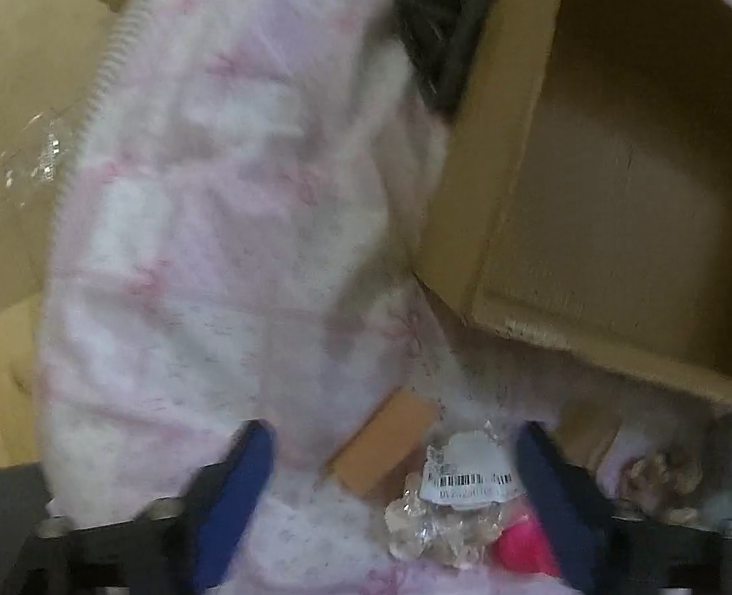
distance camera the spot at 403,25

0.224 m

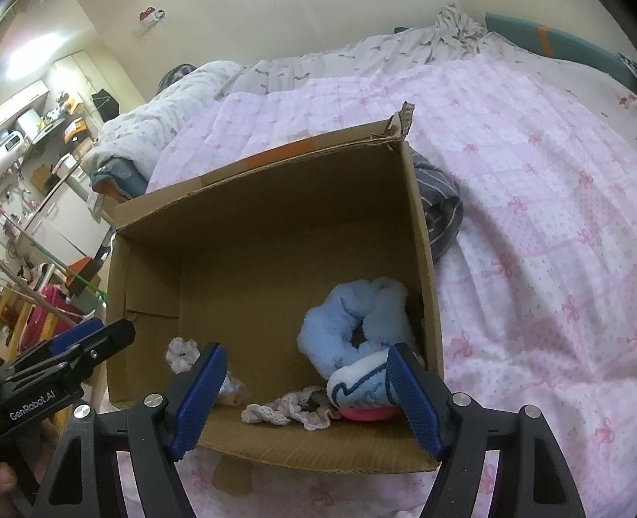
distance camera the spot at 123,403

0.179 m

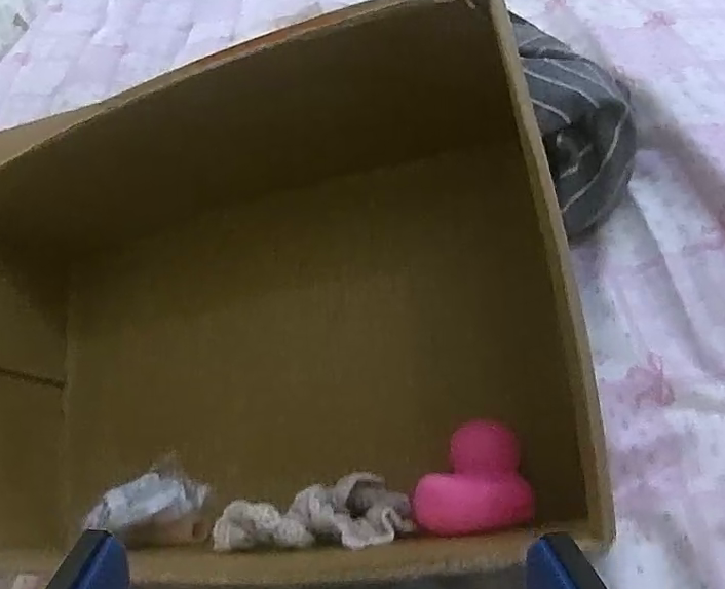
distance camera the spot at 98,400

0.327 m

